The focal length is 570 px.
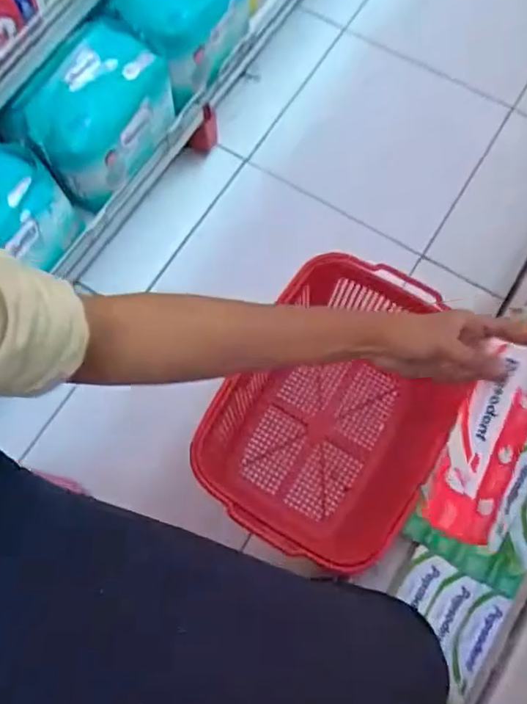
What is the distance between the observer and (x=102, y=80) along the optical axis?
0.800 metres

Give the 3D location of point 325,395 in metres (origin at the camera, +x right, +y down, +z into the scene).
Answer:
(0.108, 0.076, 1.012)

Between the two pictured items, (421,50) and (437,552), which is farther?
(421,50)

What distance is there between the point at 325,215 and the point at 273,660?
847 millimetres

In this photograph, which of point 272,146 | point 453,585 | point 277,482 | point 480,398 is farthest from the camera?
point 272,146

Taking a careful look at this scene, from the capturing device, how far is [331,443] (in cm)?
100.3

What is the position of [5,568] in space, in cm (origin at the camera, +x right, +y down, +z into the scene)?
(-22.4, 18.7, 48.8)

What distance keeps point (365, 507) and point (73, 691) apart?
589mm

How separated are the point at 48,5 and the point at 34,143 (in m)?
0.180

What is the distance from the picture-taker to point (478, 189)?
52.31 inches

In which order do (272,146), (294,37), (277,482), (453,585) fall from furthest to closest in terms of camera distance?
(272,146)
(294,37)
(277,482)
(453,585)

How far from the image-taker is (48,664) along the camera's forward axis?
483mm

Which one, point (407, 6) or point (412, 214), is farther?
point (412, 214)

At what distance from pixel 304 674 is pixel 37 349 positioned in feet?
1.097

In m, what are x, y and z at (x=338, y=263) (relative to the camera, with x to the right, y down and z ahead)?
(0.111, -0.133, 0.861)

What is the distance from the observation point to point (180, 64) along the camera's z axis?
88.3 cm

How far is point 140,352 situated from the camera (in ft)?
1.530

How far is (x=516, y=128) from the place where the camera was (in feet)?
4.044

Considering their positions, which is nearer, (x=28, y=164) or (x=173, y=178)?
(x=28, y=164)

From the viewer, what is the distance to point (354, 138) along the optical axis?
1401mm

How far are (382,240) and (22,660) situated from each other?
3.023 feet

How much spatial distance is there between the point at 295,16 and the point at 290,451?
0.886 m

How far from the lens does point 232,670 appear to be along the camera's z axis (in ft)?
1.559
